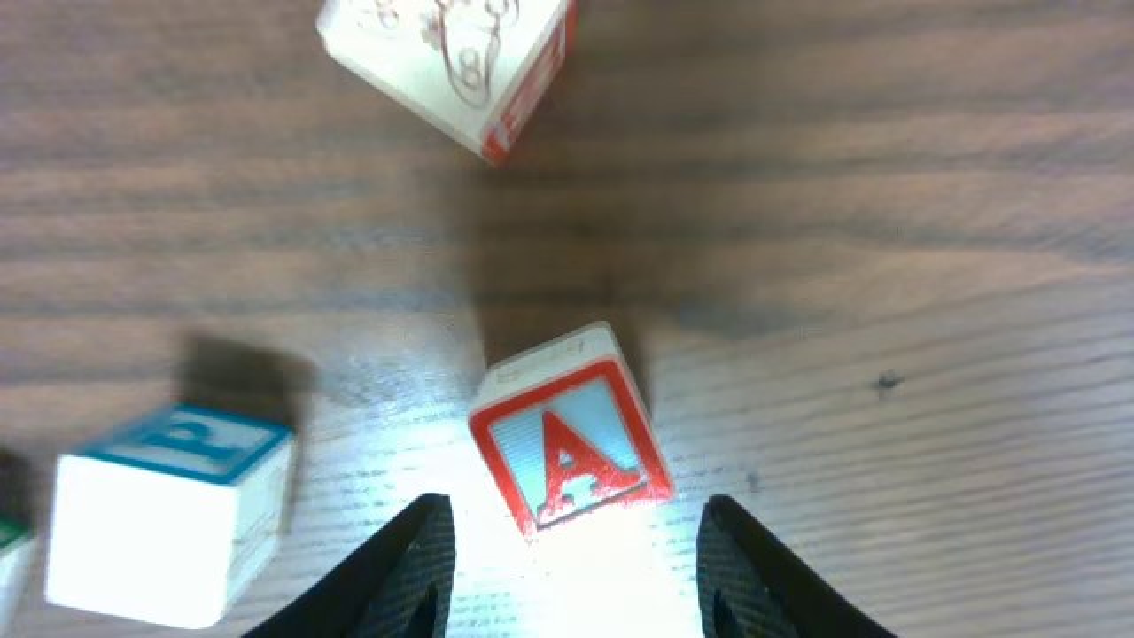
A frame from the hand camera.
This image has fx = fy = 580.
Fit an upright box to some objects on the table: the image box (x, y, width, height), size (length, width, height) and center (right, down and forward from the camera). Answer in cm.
1. alphabet block: [470, 323, 203, 218], [3.0, 3.0, 3.0], [0.0, 2.0, 11.8] cm
2. alphabet block: [44, 406, 250, 223], [3.3, 3.2, 3.1], [-7.8, 3.8, 12.1] cm

